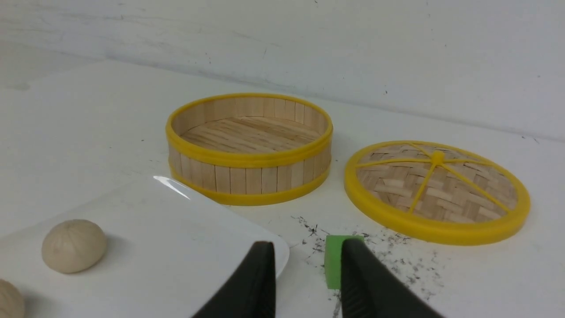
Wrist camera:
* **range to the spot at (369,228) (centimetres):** 44.2
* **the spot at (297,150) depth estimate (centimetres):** 45.9
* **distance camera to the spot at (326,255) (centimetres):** 36.7
